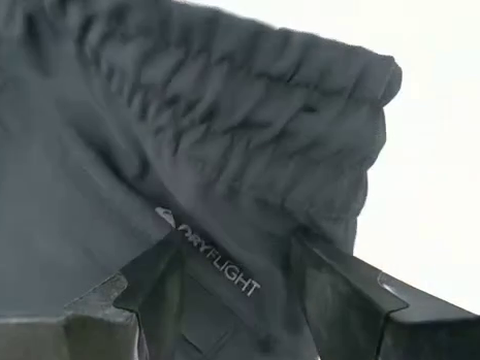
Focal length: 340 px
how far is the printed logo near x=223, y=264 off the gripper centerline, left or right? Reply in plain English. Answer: Roughly 0.4 cm to the left.
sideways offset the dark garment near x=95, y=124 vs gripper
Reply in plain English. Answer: Just about 5.9 cm to the left.
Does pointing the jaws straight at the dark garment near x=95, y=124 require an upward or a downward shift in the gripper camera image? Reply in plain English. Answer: Needs to go up.
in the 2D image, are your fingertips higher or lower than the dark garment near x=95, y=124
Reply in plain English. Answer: The fingertips are lower in the 2D image.
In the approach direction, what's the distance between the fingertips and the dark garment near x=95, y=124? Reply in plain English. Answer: Approx. 4.9 cm.
